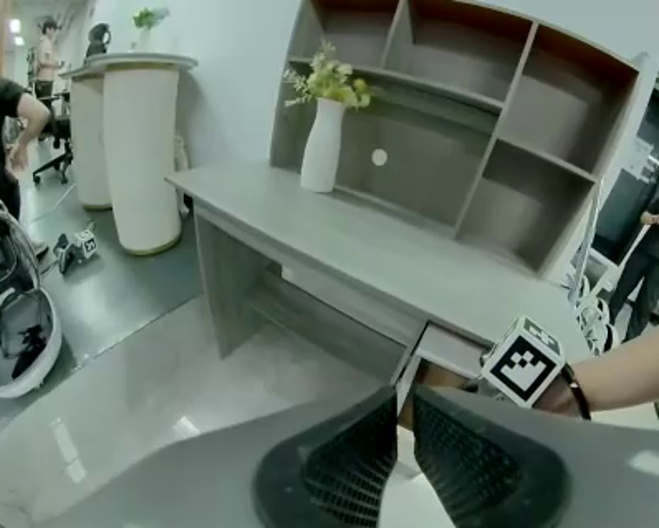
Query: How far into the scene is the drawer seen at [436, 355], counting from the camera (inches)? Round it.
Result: About 14in
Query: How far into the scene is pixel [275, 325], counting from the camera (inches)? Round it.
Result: About 47in
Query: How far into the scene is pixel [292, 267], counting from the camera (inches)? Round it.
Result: About 19in
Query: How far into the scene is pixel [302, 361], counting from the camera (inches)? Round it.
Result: About 41in
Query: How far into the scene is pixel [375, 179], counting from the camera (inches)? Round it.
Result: About 30in
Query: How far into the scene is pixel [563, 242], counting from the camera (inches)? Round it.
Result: About 16in
